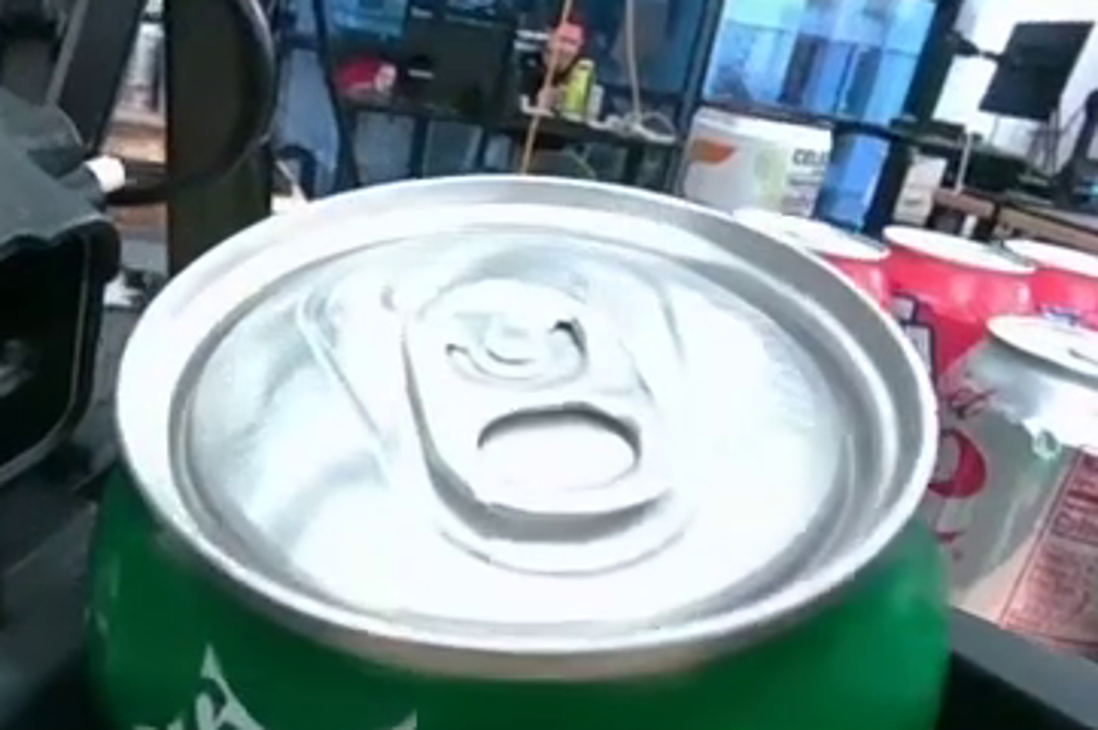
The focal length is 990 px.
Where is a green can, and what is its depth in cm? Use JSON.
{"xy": [521, 588], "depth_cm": 6.5}
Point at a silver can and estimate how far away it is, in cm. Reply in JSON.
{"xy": [1081, 445], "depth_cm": 22.4}
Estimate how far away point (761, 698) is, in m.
0.063
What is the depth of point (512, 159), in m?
3.965
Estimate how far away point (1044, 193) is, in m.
3.244
